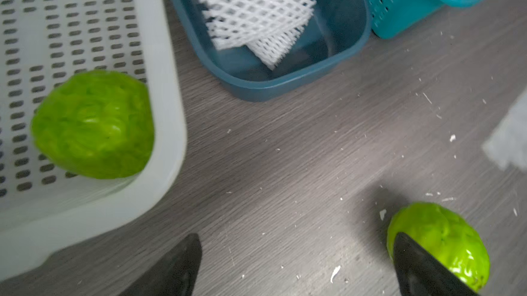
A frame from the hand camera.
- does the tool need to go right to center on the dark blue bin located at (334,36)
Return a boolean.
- True
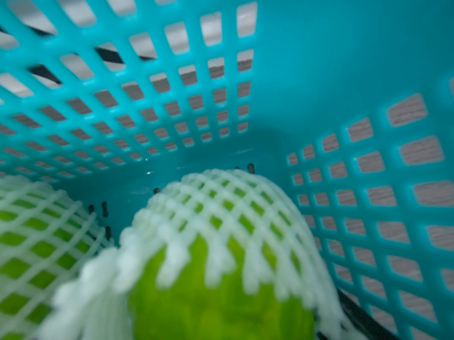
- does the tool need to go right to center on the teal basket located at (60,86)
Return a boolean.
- False
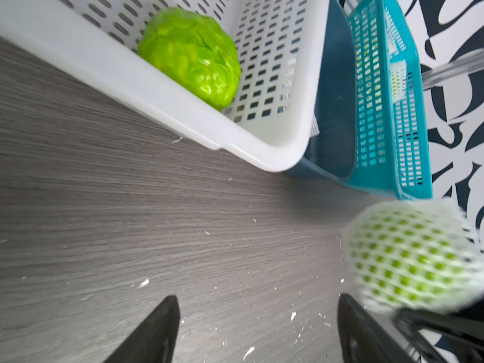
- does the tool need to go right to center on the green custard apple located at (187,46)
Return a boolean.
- False
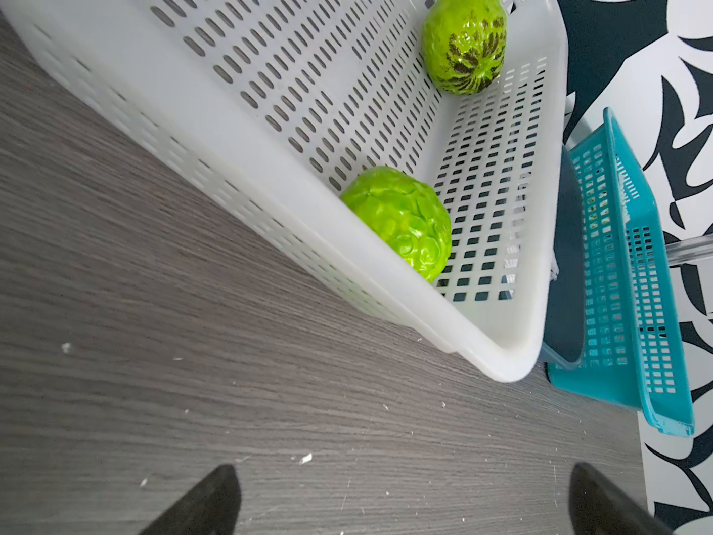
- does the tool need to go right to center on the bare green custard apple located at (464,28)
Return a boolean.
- True
